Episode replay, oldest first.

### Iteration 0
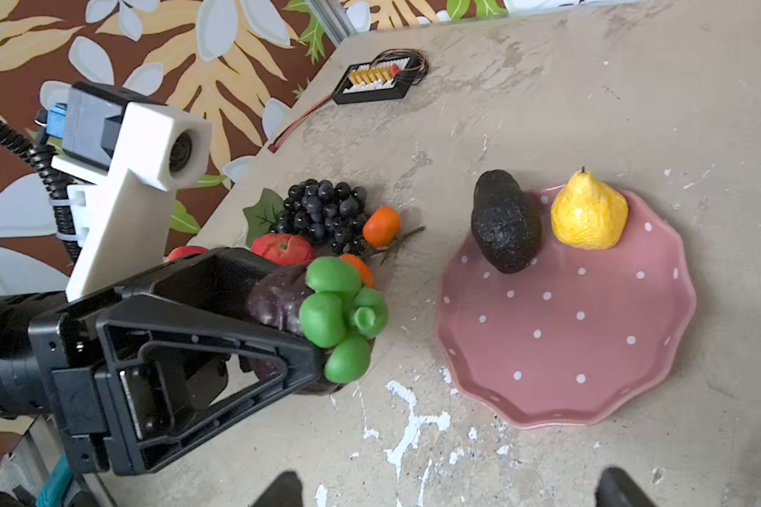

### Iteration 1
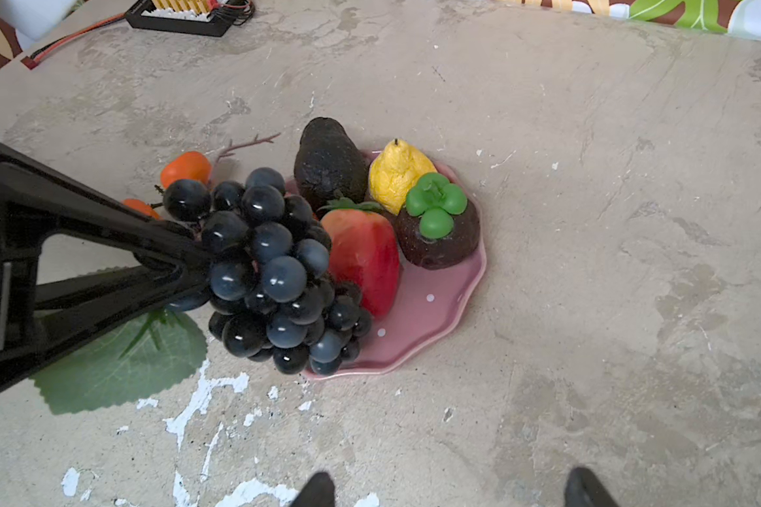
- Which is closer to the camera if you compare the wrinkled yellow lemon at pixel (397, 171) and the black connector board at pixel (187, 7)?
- The wrinkled yellow lemon
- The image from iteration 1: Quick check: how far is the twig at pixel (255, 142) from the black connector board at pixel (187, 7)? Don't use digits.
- Twenty-six centimetres
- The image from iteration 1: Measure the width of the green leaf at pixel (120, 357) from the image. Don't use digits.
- Three centimetres
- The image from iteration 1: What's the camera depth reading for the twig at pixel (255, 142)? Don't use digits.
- Forty-five centimetres
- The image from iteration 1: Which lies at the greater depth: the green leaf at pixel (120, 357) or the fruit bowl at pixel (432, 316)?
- The fruit bowl
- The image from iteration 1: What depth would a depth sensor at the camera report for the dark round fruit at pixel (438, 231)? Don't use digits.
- Thirty centimetres
